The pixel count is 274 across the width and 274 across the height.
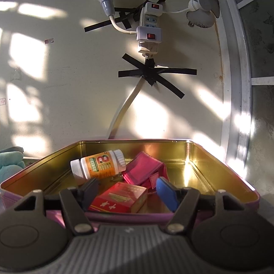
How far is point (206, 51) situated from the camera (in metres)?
0.42

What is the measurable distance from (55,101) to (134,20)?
34.2 cm

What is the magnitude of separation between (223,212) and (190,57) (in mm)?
476

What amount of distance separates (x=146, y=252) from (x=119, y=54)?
45.8cm

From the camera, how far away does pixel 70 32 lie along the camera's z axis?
37.1 cm

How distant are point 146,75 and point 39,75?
0.33 meters

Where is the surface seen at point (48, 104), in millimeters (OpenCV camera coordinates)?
(-265, -100, 413)

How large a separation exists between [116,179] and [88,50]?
36.5 centimetres

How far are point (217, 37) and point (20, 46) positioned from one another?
67.5 cm

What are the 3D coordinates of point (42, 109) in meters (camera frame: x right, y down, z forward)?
(-0.288, -0.087, 0.413)

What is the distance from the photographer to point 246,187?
14.1 cm

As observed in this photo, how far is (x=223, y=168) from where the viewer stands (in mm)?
215

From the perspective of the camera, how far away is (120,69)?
41.3 cm

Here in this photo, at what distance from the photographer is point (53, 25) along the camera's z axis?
0.36m

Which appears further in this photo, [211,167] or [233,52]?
[233,52]

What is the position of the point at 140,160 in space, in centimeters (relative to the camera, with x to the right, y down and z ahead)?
(0.7, 5.0, 32.6)

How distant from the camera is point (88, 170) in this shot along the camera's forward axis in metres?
0.28

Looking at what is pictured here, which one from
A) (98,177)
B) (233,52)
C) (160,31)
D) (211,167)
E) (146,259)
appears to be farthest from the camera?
(233,52)

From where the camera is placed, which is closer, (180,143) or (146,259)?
(146,259)

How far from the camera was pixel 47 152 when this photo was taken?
0.44 metres

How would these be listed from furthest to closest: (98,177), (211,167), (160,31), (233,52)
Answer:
(233,52)
(160,31)
(98,177)
(211,167)

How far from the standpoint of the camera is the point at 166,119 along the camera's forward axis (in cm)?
45.5
